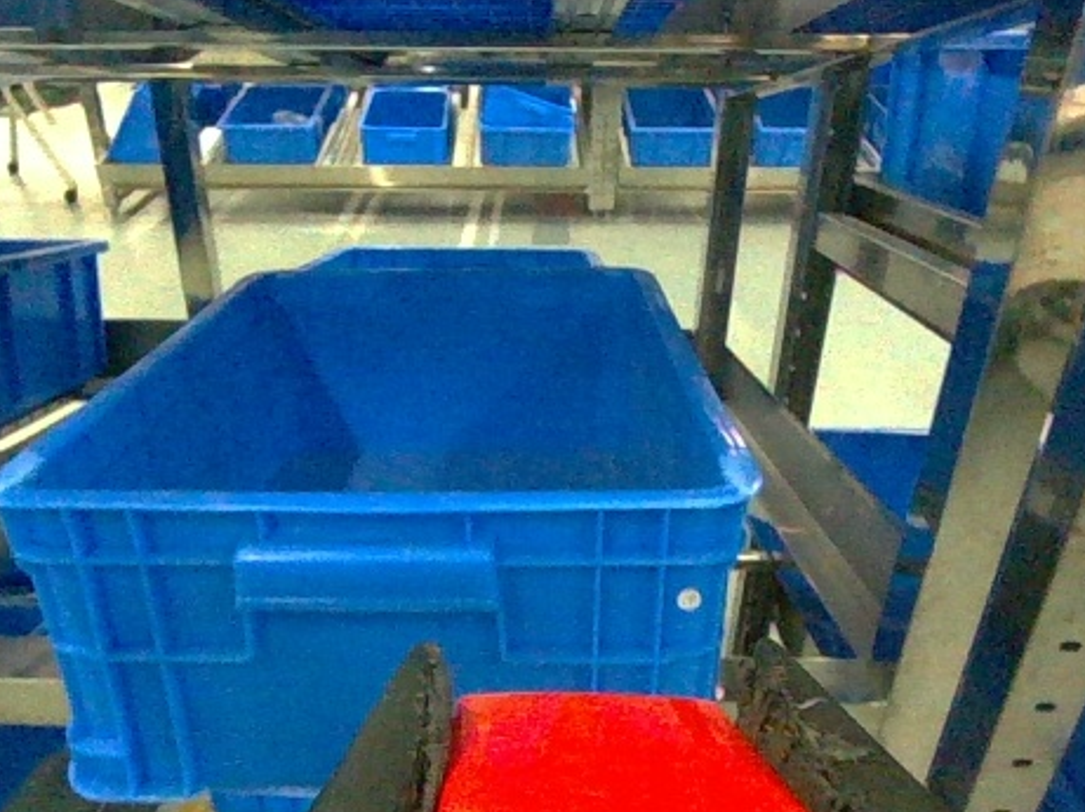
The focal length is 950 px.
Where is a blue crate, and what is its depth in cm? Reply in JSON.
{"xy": [495, 467], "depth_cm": 79.9}
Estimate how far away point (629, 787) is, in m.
0.079
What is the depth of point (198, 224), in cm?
117.3
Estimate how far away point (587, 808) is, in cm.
7.6
